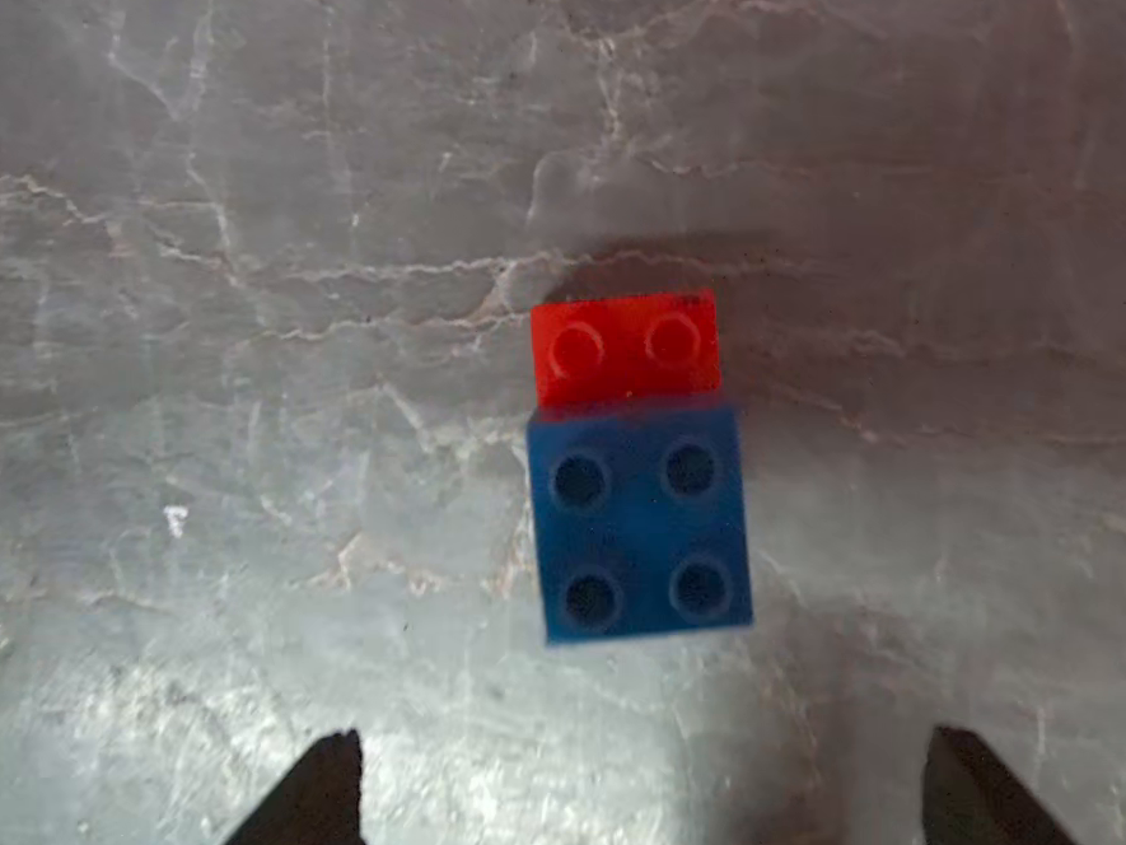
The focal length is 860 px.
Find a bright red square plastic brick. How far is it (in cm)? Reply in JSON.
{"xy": [617, 348], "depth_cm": 14.5}
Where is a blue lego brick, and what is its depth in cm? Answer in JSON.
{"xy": [635, 470], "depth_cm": 12.8}
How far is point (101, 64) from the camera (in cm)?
16.3
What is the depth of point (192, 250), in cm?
16.4
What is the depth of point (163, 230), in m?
0.164
